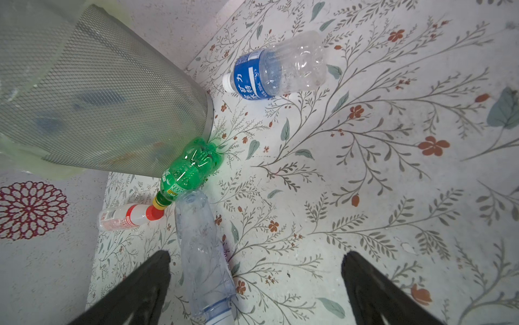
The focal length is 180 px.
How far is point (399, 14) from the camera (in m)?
0.210
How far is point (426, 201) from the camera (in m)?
0.157
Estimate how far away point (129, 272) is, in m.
0.425
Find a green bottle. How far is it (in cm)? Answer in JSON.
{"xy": [200, 160], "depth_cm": 30.0}
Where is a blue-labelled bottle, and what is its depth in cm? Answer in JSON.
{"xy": [271, 70], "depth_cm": 24.0}
